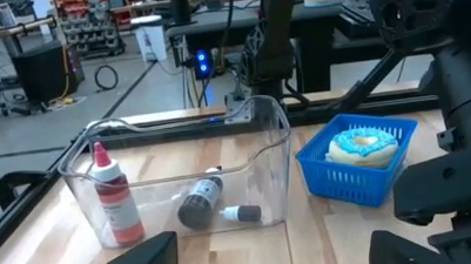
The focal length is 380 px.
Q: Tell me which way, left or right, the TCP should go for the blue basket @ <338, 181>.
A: right
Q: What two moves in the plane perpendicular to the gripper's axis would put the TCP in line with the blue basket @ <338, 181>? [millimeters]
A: right by 103mm and down by 101mm
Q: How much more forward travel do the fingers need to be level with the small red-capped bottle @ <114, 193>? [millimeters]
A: 279mm
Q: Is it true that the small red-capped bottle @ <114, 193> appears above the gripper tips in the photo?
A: yes
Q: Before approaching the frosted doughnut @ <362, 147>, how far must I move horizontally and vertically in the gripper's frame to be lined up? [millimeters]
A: right by 130mm and down by 62mm
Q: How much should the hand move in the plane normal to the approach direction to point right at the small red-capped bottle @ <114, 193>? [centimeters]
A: left by 14.7cm and down by 9.8cm
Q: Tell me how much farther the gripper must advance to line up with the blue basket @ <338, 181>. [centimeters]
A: 32.5cm
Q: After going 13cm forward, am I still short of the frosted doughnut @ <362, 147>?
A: yes
